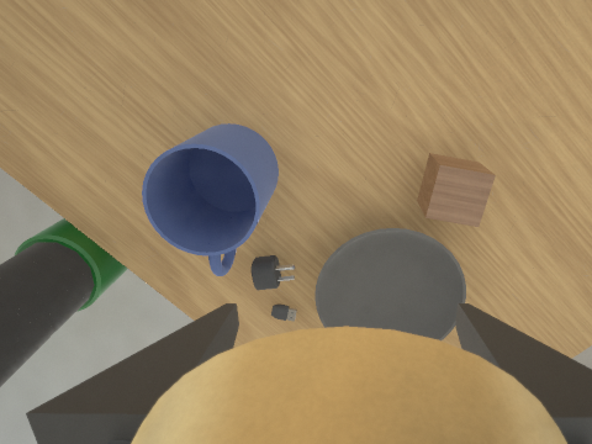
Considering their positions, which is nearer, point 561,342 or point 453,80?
point 453,80

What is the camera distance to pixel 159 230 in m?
0.342

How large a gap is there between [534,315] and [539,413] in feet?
1.465

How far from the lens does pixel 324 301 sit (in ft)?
1.424

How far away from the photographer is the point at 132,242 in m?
0.461

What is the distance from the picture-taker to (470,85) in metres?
0.369

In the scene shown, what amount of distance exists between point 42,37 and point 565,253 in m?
0.532

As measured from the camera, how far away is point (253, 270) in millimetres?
426

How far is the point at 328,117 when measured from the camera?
0.393 meters

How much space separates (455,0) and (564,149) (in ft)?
0.553

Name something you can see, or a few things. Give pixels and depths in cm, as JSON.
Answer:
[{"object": "plug", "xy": [269, 273], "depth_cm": 42.3}, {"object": "bowl", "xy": [391, 284], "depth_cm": 44.4}, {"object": "block", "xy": [454, 190], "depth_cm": 35.6}, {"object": "mug", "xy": [211, 191], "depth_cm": 42.8}]

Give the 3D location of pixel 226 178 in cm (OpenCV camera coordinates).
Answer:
(-6.6, -4.2, 42.1)

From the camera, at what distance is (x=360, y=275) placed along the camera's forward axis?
44.4cm

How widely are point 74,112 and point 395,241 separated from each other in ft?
1.071

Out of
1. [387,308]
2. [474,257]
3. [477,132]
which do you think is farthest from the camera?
[387,308]

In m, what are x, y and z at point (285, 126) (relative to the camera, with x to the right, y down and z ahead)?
(-0.009, -0.089, 0.401)

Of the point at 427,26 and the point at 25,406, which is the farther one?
the point at 25,406

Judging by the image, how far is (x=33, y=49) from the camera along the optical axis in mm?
401
